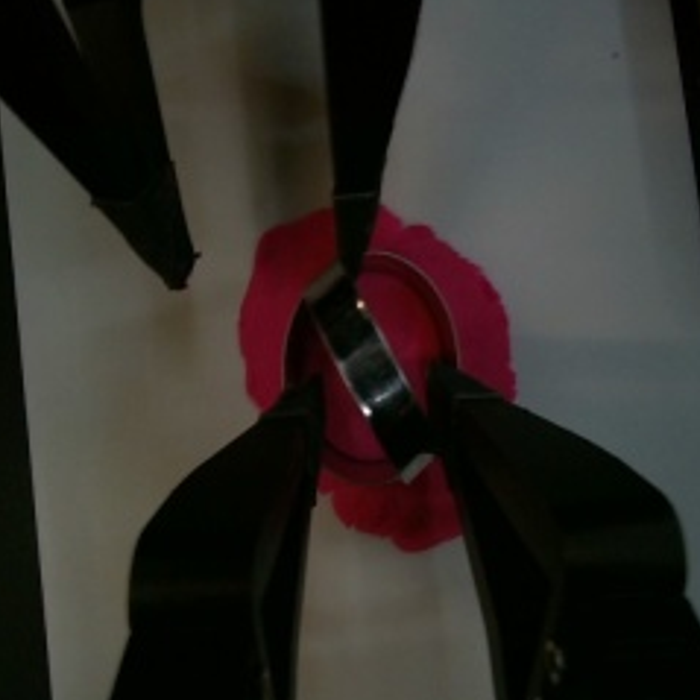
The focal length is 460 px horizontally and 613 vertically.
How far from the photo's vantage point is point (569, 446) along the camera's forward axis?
0.091 m

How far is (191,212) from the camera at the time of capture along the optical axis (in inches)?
6.45

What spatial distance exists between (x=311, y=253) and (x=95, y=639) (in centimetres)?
13.3

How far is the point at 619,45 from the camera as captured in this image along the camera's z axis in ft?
0.529

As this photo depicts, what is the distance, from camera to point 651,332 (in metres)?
0.164

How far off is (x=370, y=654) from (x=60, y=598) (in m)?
0.116

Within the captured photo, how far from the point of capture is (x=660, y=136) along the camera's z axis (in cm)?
16.2

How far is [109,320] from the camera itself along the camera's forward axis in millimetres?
166

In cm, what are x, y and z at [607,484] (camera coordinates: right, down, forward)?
(4.5, 1.8, 7.9)

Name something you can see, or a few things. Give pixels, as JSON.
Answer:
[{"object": "vivid red dough", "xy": [288, 294]}]

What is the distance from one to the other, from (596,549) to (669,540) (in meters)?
0.012

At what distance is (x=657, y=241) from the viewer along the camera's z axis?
0.536 ft

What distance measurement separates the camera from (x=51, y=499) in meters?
0.168

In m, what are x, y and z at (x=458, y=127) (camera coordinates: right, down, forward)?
(0.039, -0.060, 0.163)

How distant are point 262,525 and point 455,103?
0.438 ft
